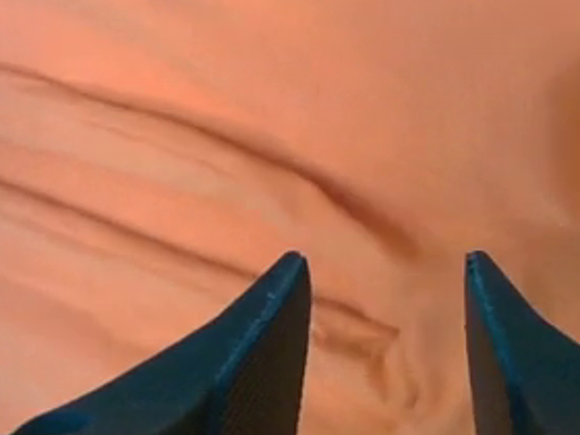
For my depth test, please say which of pixel (274, 255) and pixel (566, 48) is the farther object.
pixel (274, 255)

For my depth test, please say which of pixel (81, 373) and pixel (322, 150) is the farther object.
pixel (81, 373)

For my depth test, please say which of pixel (518, 233) and pixel (357, 191) is the farther object.
pixel (357, 191)

In this picture, how far from the camera is pixel (247, 59) (cm)? Say it as you would aloud.
twenty-five centimetres

distance from pixel (274, 255) to pixel (322, 150) (cm)? Say it as you would aloud.
four centimetres

Determine the distance from pixel (247, 59) to pixel (518, 233). [cm] Say it as you would aloud.
ten centimetres

